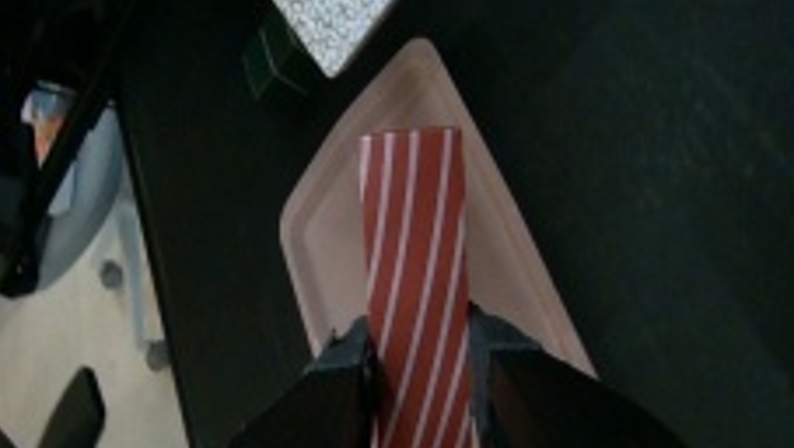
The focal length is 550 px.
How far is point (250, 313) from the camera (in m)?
0.385
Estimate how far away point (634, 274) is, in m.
0.238
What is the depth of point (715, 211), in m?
0.222
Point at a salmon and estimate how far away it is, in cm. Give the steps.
Pixel: (417, 309)
Edge pixels: (369, 323), (467, 320)
Span in the image = sqrt((467 - 369)^2 + (323 - 320)^2) = 98 px
Real span ≈ 2.2 cm
Depth = focal length * real span / span in the image = 550 * 2.2 / 98 = 12.3 cm
